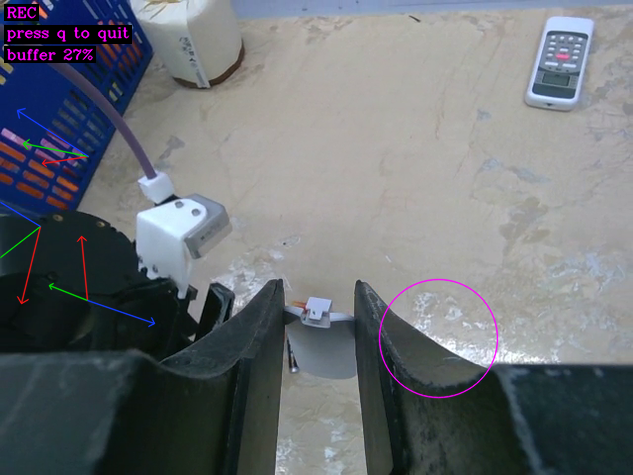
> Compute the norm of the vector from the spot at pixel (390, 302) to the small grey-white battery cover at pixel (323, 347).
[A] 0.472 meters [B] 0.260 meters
[B] 0.260 meters
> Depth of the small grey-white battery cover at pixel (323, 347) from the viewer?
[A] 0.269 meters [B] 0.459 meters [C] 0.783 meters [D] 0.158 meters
[D] 0.158 meters
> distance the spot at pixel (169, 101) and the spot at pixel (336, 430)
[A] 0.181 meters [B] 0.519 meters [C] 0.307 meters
[B] 0.519 meters
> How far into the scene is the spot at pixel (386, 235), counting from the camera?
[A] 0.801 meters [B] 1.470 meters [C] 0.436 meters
[C] 0.436 meters
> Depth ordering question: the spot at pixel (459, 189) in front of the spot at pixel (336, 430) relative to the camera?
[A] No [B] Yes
[A] No
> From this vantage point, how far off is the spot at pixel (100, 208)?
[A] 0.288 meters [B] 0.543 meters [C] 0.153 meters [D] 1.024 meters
[B] 0.543 meters
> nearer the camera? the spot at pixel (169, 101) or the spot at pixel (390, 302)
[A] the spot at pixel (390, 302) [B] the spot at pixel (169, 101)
[A] the spot at pixel (390, 302)
